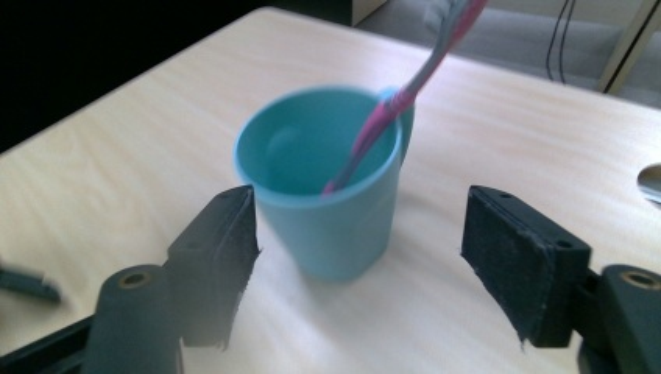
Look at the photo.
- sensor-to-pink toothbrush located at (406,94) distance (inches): 6.4
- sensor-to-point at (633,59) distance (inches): 45.7
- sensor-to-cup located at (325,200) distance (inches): 5.7
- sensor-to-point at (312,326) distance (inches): 8.3
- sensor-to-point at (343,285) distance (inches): 8.8
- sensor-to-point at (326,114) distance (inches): 8.3
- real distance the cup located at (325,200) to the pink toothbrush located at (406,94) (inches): 2.6
